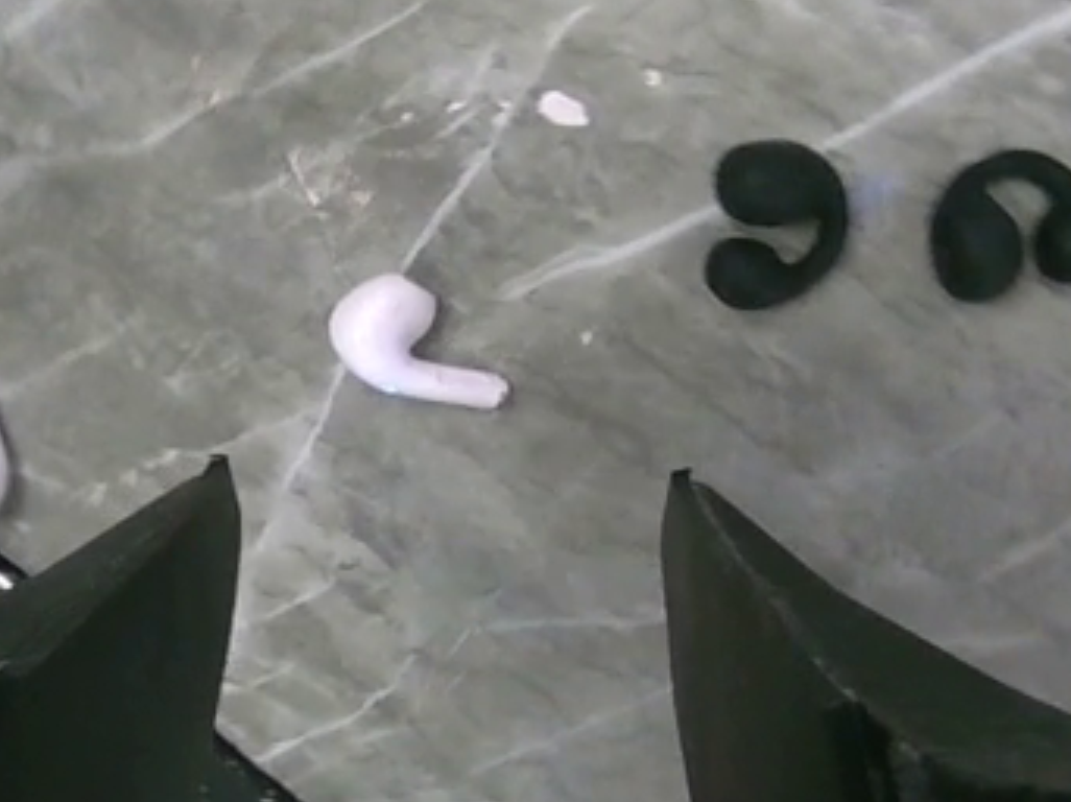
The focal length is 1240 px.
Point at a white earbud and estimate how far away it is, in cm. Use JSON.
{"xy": [386, 314], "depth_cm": 20.4}
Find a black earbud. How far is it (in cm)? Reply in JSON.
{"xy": [978, 239], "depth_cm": 18.5}
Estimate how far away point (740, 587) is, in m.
0.106
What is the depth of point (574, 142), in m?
0.202
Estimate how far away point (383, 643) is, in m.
0.229
